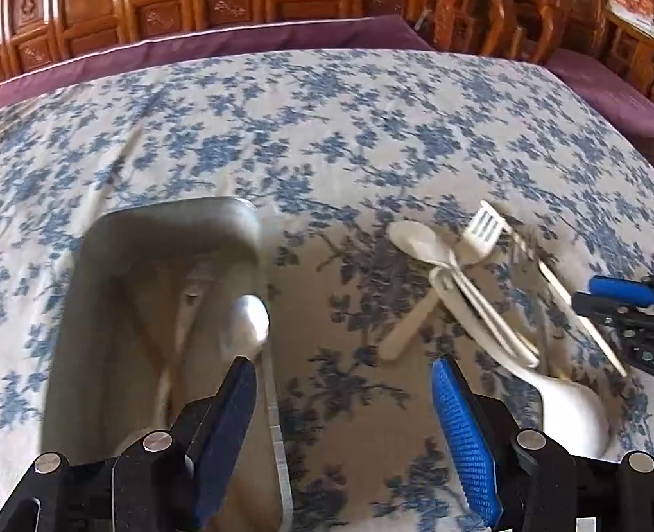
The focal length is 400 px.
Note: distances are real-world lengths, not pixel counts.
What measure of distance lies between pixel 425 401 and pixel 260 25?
112.4 cm

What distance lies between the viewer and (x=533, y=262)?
0.955 feet

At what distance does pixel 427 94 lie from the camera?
1.557 feet

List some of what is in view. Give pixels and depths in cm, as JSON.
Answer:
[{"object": "metal spoon", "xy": [246, 326], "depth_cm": 23.3}, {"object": "metal tray", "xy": [167, 227], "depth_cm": 25.6}]

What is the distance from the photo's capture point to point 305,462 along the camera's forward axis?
19.6 centimetres

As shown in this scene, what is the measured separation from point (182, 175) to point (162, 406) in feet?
0.72

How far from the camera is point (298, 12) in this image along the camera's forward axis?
102.7 centimetres

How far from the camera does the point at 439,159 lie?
1.231 ft

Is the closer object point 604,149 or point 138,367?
point 138,367

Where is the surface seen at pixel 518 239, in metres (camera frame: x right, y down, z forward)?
(0.161, -0.022, 0.306)

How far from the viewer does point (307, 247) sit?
29.5 centimetres

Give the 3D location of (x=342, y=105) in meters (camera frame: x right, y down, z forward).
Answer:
(0.017, -0.191, 0.443)

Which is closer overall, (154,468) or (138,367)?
(154,468)

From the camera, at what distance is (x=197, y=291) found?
0.26 metres

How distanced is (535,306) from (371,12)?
44.92 inches

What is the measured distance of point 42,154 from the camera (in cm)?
38.5

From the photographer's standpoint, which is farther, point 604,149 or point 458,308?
point 604,149

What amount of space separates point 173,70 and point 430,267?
1.625 feet
